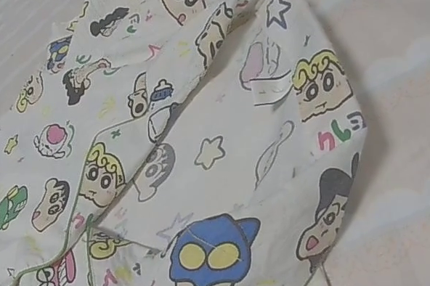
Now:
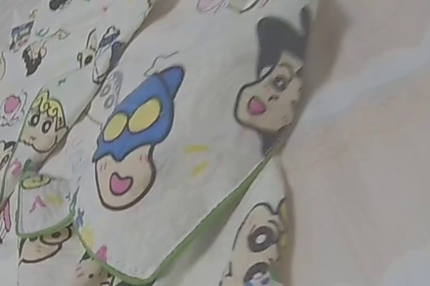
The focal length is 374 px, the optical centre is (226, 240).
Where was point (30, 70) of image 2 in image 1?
[73, 98]
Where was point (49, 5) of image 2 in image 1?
[90, 27]
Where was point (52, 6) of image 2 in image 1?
[93, 30]
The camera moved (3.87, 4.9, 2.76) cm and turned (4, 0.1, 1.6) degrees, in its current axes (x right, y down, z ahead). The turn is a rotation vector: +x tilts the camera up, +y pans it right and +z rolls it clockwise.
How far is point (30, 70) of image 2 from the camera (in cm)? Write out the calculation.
Same point in image 1: (73, 98)
Lens distortion: too large to triangulate
Estimated depth ≈ 30.2 cm
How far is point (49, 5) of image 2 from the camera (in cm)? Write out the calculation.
Same point in image 1: (90, 27)
Lens distortion: too large to triangulate
Estimated depth ≈ 31.8 cm
